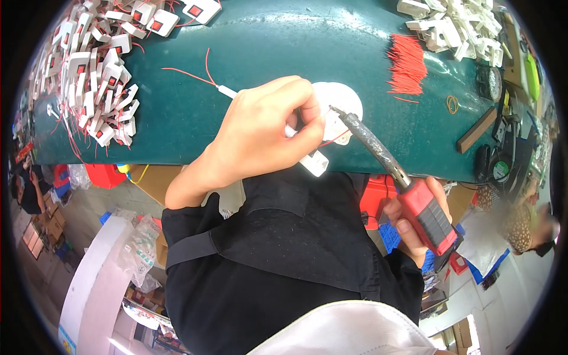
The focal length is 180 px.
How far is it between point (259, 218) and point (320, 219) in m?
0.09

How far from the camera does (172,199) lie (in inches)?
9.71

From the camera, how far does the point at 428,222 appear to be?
0.397 ft

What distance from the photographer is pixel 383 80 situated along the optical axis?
0.21m

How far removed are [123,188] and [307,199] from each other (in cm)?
173.8

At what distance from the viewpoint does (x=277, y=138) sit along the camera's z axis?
0.14 meters

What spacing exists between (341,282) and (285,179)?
23.8 cm

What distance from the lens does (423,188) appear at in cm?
12.4

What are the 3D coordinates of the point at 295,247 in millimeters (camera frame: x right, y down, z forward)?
(10, 89, 221)

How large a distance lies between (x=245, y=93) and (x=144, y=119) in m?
0.24

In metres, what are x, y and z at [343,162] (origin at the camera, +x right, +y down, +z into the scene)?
(0.092, -0.026, 0.285)

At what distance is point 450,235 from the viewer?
0.370ft

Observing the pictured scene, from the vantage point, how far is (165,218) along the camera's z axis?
25.1cm

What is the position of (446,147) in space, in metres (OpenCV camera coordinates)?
(0.329, -0.063, 0.262)

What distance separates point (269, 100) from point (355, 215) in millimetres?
250

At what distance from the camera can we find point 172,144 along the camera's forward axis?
0.26 m

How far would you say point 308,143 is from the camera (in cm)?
15.2

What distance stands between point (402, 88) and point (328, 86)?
0.492 feet
